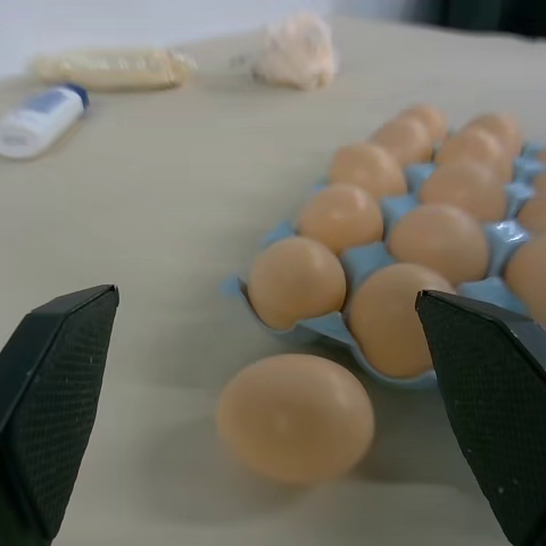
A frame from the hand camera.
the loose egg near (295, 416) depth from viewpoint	12.6 centimeters
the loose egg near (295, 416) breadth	4.8 centimeters
